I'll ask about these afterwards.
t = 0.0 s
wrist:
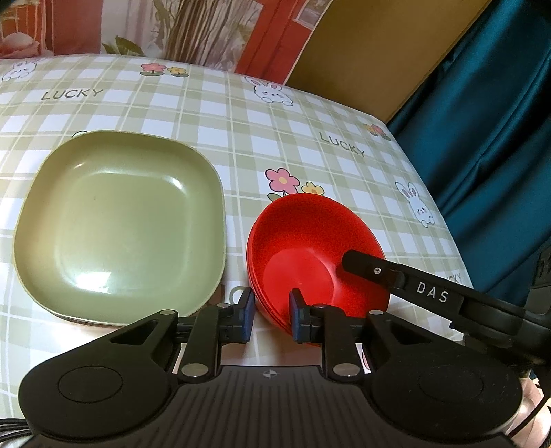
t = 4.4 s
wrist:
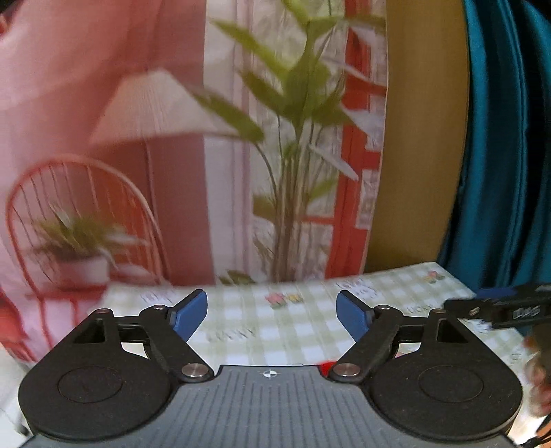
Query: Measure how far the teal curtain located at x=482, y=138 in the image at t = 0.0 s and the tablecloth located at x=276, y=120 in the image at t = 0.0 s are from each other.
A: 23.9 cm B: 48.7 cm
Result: B
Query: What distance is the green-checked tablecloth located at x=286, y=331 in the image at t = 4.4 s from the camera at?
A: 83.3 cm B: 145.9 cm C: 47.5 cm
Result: C
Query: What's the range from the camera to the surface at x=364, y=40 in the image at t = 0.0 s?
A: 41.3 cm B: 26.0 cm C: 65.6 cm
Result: A
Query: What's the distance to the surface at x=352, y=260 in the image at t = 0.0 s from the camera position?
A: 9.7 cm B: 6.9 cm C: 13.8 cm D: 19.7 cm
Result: D
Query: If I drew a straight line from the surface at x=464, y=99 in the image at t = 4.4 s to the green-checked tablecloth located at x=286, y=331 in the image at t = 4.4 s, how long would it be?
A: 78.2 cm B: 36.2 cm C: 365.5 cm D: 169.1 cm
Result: A
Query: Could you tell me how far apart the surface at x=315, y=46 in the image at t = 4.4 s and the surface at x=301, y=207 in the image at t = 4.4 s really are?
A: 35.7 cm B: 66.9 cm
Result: A
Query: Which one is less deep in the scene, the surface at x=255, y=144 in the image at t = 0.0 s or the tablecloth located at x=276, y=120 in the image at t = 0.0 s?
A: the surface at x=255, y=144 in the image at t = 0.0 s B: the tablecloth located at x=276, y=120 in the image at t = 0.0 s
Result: A
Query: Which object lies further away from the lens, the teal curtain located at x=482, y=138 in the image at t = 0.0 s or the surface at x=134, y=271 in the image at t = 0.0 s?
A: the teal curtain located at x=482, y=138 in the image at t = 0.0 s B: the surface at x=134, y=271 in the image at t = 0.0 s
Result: A
